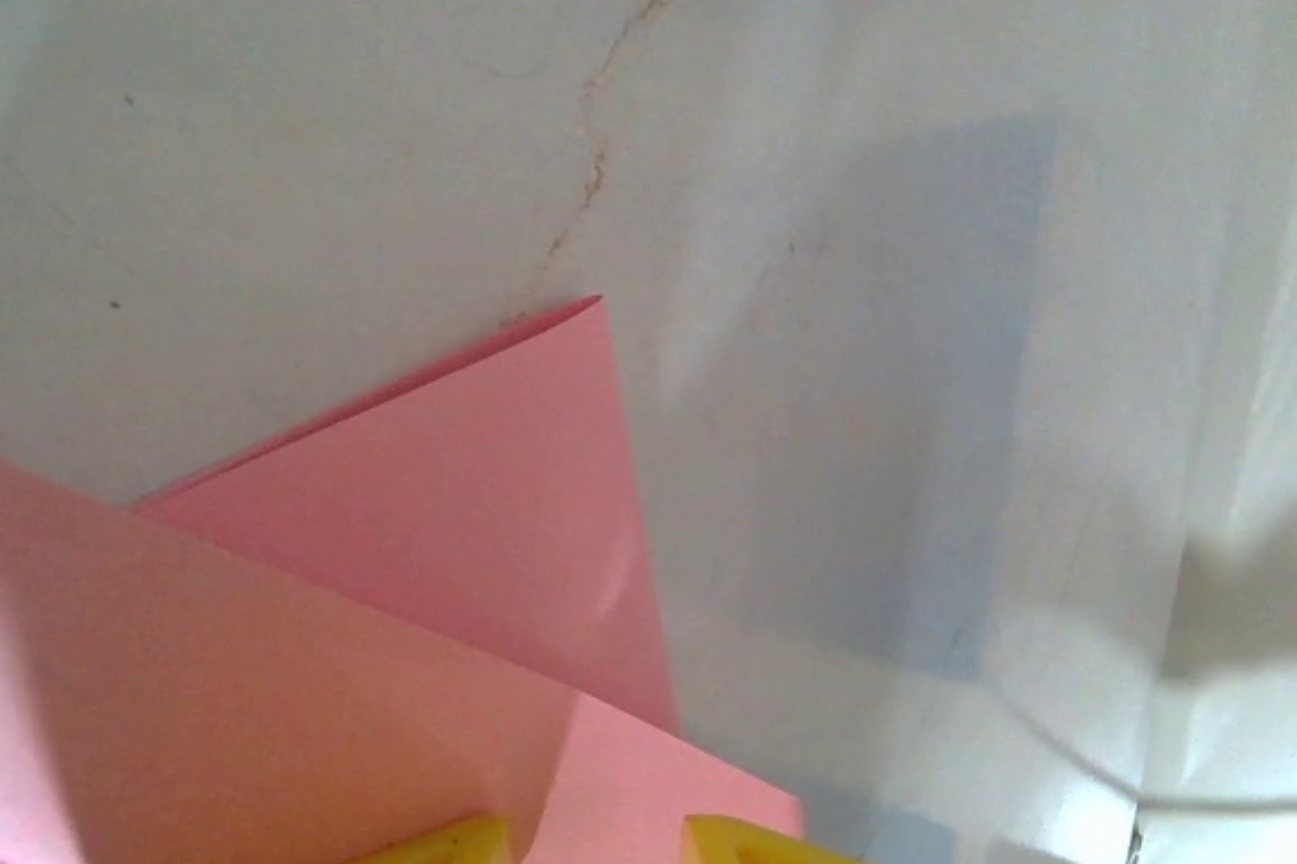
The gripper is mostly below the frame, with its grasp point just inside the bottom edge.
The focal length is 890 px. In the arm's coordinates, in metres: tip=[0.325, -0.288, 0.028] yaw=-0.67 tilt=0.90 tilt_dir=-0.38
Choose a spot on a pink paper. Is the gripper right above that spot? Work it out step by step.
Pink paper: at (468, 499)
Where the gripper would land: (522, 829)
Gap right in the image ≈ -0.005 m
Gap up in the image ≈ 0.039 m
Image right, in the arm's axes = (cos(yaw), sin(yaw)) = (cos(-0.67), sin(-0.67)) = (0.784, -0.621)
Image up, in the arm's axes = (-sin(yaw), cos(yaw)) = (0.621, 0.784)
Move = gap right × image right + gap up × image up = -0.005 × (0.784, -0.621) + 0.039 × (0.621, 0.784) = (0.020, 0.034) m
Goal = tip + move = (0.325, -0.288) + (0.020, 0.034) = (0.345, -0.254) m
Length of the move = √(0.020² + 0.034²) = 0.039 m
Lined up (within 0.02 m)? 0.039 ≥ 0.02, so no
